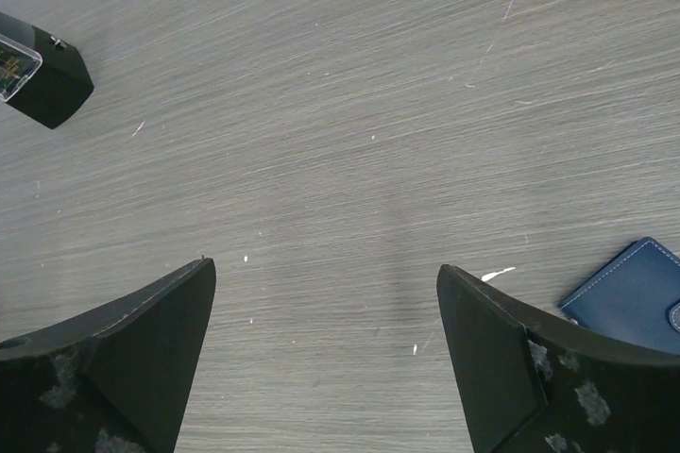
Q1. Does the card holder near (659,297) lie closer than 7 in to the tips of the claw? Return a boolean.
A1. false

